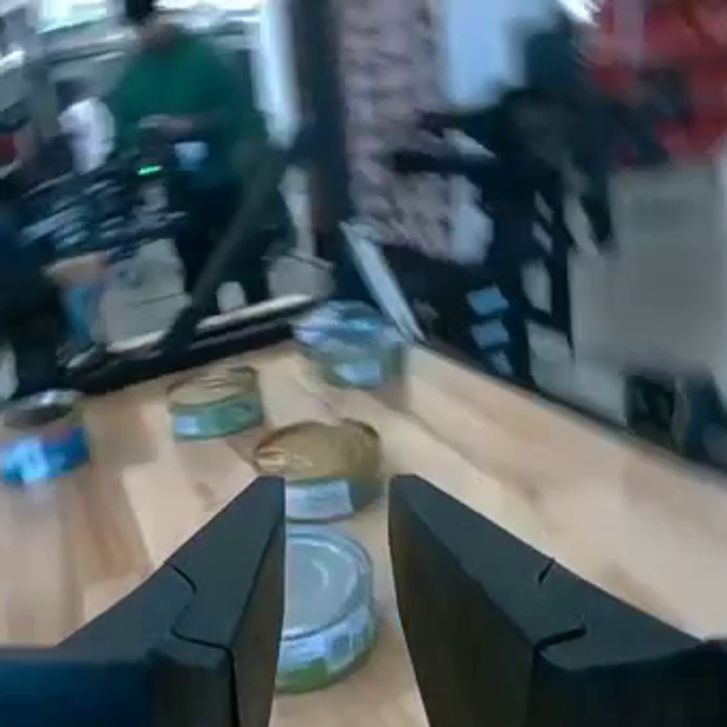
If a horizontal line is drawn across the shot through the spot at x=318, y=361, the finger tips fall below it.
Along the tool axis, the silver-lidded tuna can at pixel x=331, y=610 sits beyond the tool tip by 0.162m.
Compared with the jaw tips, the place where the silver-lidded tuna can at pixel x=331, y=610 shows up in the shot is lower.
